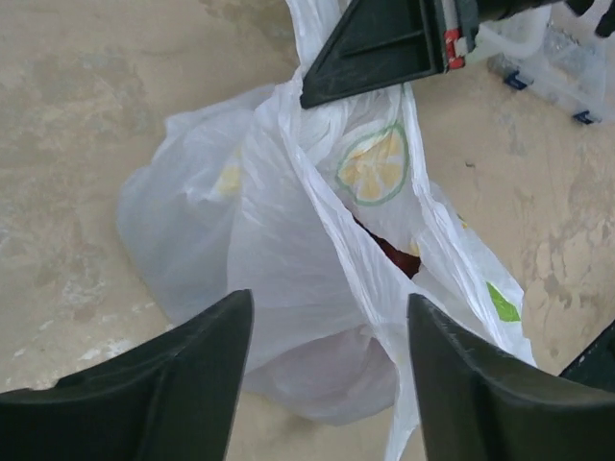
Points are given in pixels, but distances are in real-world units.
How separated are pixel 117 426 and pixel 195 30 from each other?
0.391 metres

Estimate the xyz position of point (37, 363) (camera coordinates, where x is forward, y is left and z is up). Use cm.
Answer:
(30.4, 18.6, -9.2)

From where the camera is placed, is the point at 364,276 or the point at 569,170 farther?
the point at 569,170

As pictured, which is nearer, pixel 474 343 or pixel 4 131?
pixel 474 343

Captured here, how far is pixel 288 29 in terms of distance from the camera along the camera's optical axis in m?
0.414

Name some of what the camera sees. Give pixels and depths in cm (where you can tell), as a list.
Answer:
- black wedge (380,43): 23.2 cm
- clear lidded box (562,58)

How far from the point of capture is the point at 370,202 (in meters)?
0.261

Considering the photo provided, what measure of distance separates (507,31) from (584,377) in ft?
1.279

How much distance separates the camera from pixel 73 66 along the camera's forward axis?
349 millimetres

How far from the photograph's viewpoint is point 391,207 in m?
0.254

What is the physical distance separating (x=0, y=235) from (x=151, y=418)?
30.5 cm

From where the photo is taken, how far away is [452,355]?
87mm

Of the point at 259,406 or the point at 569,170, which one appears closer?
the point at 259,406

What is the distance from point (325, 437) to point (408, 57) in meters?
0.303

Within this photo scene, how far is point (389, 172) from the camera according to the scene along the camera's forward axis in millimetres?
254

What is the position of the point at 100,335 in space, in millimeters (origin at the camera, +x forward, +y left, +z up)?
(317, 151, -77)

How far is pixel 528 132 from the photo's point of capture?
48.6cm

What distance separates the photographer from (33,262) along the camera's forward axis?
1.032 feet
